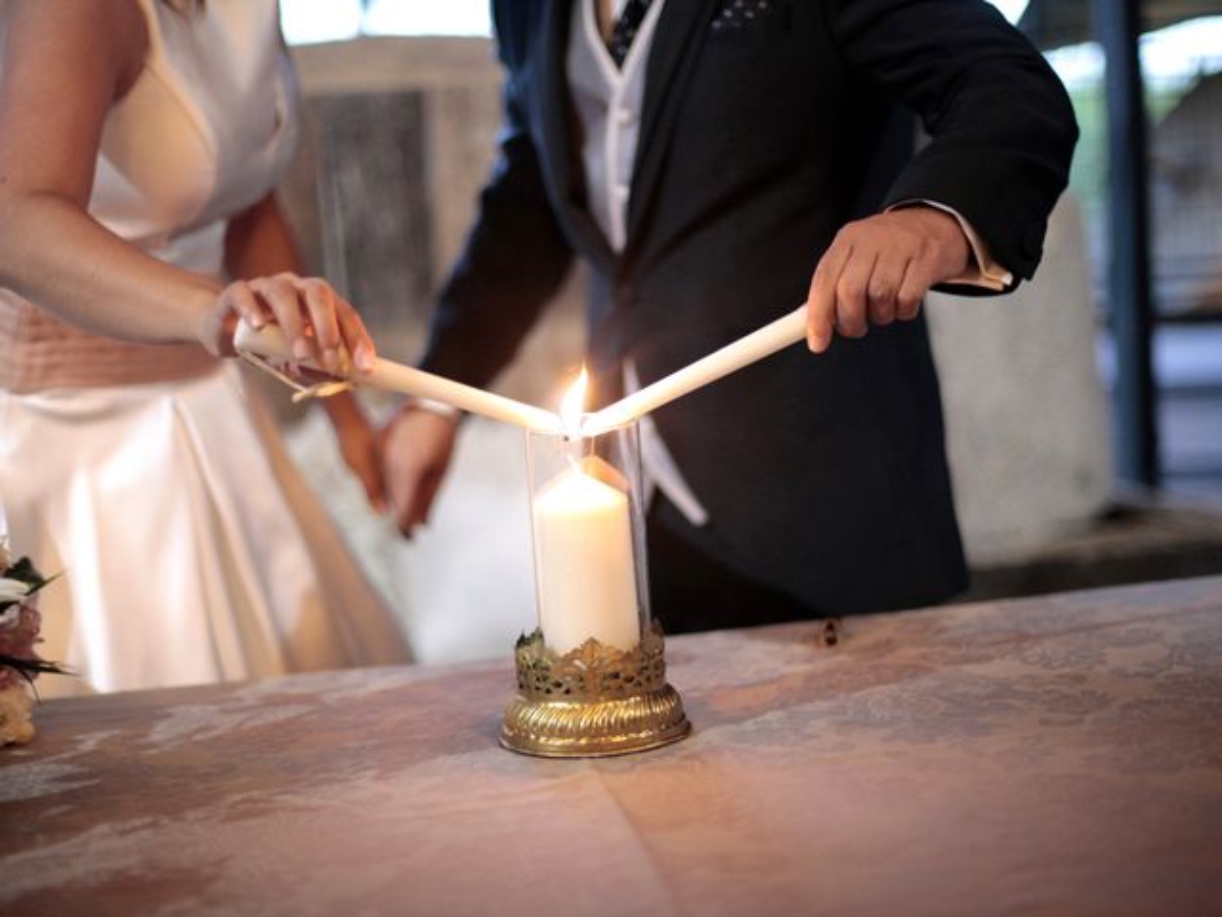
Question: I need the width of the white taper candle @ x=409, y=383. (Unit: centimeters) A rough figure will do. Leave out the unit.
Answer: 2

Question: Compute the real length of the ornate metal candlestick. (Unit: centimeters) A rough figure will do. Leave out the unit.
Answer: 20

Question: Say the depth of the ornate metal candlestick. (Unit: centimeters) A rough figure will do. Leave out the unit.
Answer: 159

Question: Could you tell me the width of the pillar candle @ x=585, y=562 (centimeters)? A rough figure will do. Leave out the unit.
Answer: 6

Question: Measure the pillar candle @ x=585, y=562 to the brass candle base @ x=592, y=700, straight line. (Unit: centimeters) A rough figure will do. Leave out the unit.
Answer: 9

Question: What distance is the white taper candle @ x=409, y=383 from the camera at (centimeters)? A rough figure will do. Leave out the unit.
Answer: 160

